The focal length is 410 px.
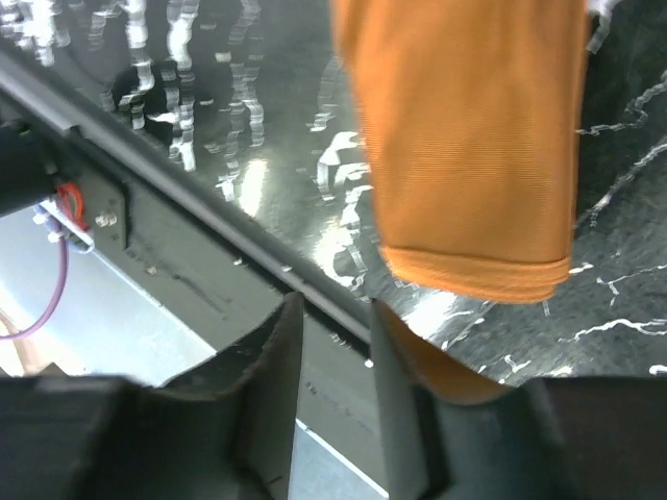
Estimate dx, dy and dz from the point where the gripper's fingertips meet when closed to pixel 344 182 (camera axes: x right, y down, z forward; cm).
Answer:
(0.5, -5.5, 5.5)

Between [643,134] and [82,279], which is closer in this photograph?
[643,134]

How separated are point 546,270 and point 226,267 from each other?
216 mm

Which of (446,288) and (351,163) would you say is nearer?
(446,288)

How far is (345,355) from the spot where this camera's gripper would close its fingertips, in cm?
12.9

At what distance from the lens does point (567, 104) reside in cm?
12.3

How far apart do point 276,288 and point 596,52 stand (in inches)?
8.30

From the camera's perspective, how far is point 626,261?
6.05 inches

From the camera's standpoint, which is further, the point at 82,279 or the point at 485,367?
the point at 82,279

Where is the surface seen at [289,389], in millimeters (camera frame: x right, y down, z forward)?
(-13, 37, 111)

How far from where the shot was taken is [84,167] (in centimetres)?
30.9

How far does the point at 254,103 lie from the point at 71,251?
330mm

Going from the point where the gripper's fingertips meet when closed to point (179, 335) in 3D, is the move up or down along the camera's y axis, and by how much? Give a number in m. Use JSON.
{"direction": "down", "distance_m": 0.058}

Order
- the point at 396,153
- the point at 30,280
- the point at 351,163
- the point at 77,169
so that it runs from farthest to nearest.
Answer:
the point at 30,280 > the point at 77,169 > the point at 351,163 > the point at 396,153

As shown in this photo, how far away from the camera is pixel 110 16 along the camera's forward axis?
231 mm

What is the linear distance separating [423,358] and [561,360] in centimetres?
13.6

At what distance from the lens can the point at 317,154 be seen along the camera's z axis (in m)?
0.204

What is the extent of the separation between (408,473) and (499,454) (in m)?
0.036

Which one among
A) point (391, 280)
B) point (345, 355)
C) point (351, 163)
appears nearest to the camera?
point (351, 163)

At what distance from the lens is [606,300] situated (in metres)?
0.165

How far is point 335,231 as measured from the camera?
0.733 ft

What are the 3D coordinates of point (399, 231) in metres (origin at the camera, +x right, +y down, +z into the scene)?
(0.025, -0.009, 0.164)

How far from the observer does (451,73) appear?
0.434 ft

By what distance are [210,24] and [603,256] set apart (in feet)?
0.675

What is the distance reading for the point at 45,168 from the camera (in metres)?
0.321

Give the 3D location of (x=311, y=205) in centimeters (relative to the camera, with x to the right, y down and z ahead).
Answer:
(-1.4, -2.7, 22.3)

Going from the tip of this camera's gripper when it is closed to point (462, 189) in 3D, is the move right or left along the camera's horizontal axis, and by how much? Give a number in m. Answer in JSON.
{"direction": "right", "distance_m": 0.045}
